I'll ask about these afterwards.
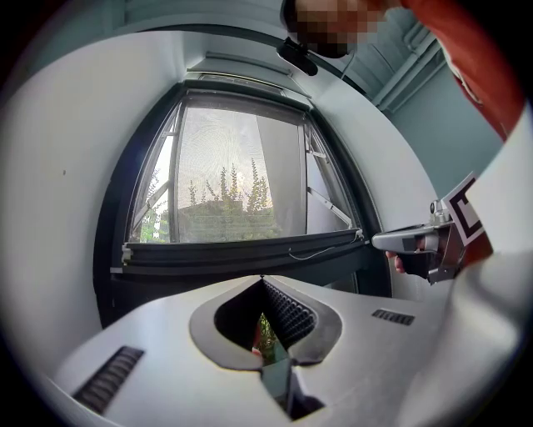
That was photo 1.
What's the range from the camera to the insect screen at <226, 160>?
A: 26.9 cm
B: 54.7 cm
B
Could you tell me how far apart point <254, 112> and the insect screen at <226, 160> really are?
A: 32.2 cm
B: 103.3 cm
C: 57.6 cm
A
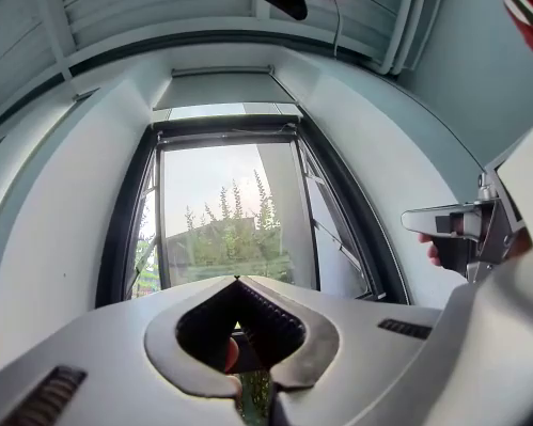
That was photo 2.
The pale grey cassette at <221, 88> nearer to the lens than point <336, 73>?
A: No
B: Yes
A
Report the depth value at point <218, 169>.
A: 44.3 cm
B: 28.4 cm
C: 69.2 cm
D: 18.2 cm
C
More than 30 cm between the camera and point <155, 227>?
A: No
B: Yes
B
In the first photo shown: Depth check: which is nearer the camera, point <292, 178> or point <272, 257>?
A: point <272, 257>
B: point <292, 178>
A
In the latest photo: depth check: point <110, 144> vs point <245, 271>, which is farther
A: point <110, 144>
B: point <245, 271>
B
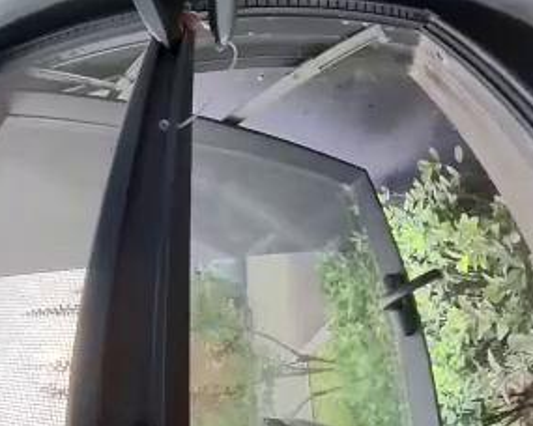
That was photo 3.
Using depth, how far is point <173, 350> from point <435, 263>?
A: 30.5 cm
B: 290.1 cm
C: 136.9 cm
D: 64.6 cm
D
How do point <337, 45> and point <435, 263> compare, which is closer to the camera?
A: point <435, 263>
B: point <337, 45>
B
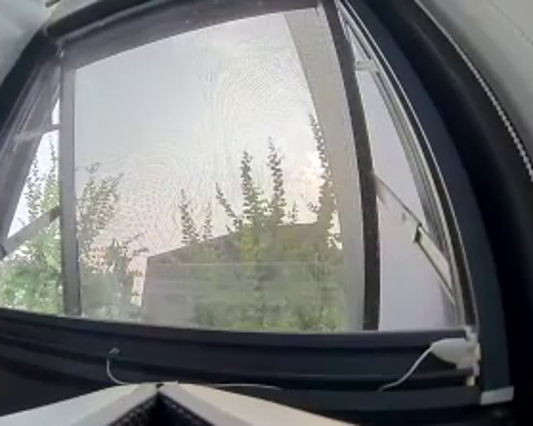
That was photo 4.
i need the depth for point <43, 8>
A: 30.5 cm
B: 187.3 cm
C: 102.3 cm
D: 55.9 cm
D
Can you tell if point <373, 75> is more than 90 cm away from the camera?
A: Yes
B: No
B
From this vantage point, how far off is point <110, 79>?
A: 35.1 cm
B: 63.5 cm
B
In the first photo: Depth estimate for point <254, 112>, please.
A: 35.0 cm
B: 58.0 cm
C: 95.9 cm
B
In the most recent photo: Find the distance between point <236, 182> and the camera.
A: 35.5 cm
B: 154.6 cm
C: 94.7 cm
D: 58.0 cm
D
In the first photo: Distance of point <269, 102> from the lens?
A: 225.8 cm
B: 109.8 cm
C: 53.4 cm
C
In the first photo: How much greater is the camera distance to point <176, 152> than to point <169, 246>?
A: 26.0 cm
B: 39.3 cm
A
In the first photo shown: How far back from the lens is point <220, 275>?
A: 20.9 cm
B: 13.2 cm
A
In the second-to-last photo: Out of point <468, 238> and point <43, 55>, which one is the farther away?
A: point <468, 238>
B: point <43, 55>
A
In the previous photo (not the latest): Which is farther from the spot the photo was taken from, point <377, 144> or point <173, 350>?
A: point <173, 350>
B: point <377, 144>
B
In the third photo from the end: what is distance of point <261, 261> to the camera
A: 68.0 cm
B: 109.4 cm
A
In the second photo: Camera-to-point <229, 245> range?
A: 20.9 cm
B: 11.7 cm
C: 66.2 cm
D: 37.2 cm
C
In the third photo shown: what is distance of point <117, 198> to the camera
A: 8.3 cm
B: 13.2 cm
B
